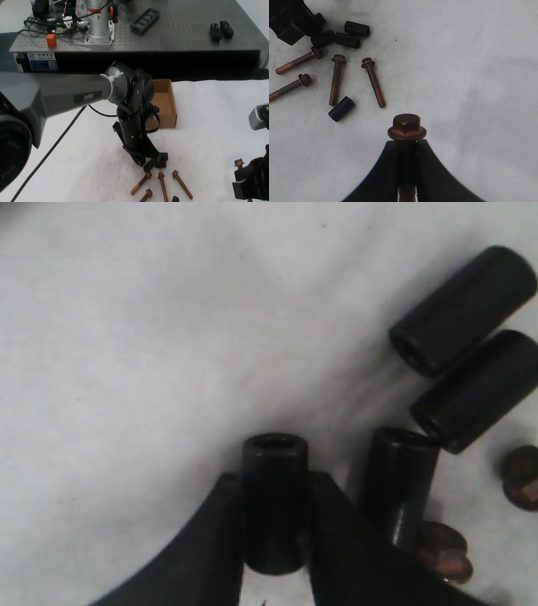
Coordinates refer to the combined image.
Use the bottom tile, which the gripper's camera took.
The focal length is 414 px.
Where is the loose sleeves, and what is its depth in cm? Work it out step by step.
Pixel: (462, 312)
Edges: (442, 284), (486, 336)
Apparent span = sqrt((486 - 442)^2 + (336 - 284)^2) = 68 px
Real span: about 1.7 cm
Depth = focal length * real span / apparent span = 414 * 1.7 / 68 = 10.3 cm
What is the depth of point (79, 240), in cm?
10.5
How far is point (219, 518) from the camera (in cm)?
8.9
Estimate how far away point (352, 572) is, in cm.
6.9
